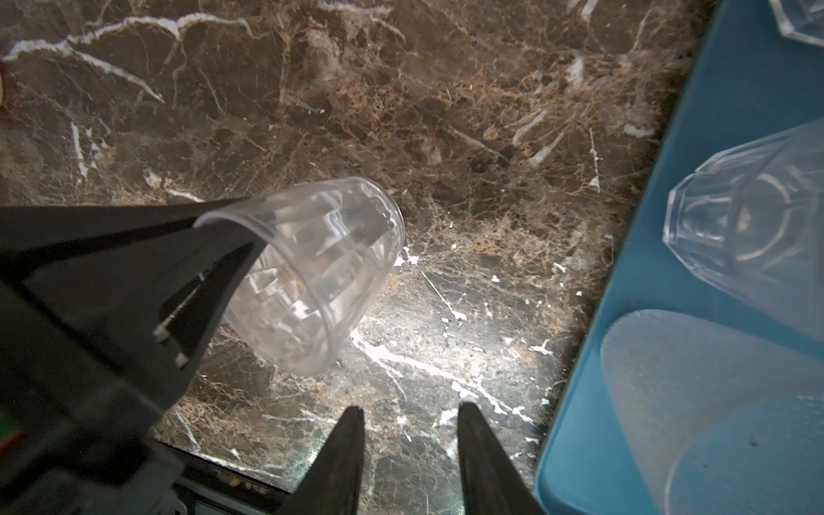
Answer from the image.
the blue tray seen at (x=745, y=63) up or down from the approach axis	up
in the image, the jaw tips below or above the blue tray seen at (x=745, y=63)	below
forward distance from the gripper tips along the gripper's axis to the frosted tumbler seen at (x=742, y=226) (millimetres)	40
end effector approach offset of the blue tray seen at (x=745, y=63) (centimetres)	11
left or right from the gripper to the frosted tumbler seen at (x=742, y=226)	right
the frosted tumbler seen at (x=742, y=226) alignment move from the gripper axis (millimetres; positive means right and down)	[+125, -49]
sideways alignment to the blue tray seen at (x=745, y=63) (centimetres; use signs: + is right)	+17
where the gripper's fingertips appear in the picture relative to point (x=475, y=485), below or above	above
